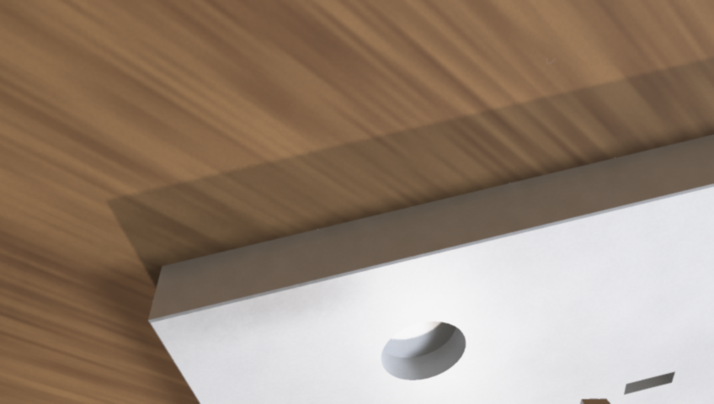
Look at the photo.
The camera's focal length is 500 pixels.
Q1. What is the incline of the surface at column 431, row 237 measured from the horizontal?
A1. 90 deg

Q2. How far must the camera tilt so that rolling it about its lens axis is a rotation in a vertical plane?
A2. 55 deg

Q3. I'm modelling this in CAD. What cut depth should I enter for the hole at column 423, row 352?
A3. 0.008 m

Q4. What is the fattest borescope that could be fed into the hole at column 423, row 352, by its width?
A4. 0.024 m

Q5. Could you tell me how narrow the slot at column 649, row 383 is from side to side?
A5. 0.006 m

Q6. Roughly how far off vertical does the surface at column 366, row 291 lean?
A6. 90 deg

